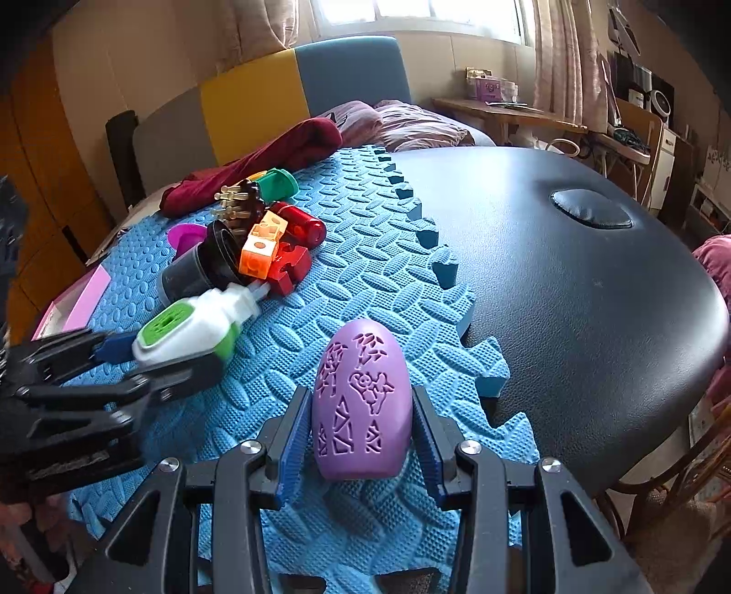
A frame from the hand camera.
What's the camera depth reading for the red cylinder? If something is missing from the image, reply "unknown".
0.212m.
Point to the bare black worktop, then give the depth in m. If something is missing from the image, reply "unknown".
(571, 283), 0.190m
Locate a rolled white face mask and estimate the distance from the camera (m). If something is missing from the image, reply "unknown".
unknown
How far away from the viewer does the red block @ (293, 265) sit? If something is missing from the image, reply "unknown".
0.187m.
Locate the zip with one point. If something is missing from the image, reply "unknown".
unknown
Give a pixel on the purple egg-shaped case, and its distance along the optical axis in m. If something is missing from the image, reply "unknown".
(361, 402), 0.100m
